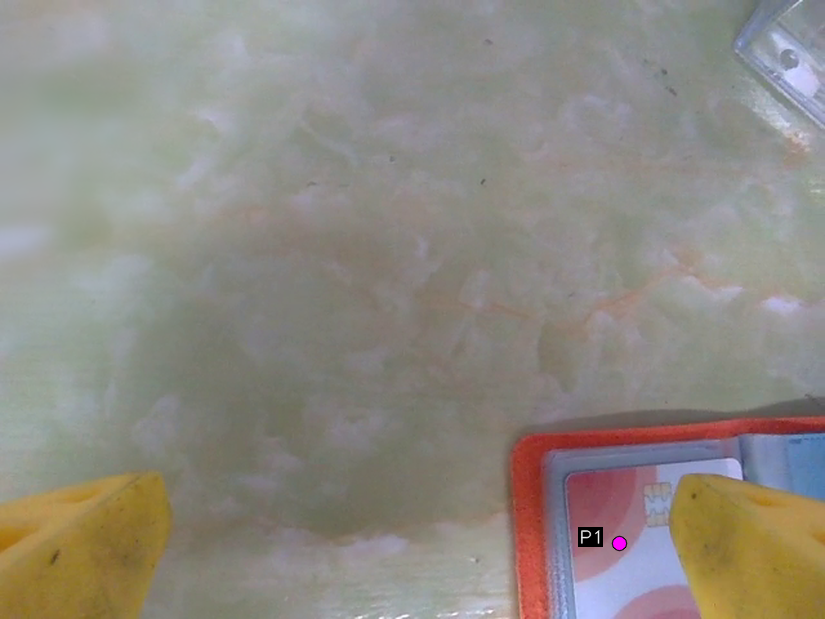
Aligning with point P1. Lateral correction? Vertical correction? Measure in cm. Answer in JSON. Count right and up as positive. {"right_cm": 5.5, "up_cm": -5.1}
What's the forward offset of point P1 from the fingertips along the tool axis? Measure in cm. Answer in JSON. {"result_cm": 2.1}
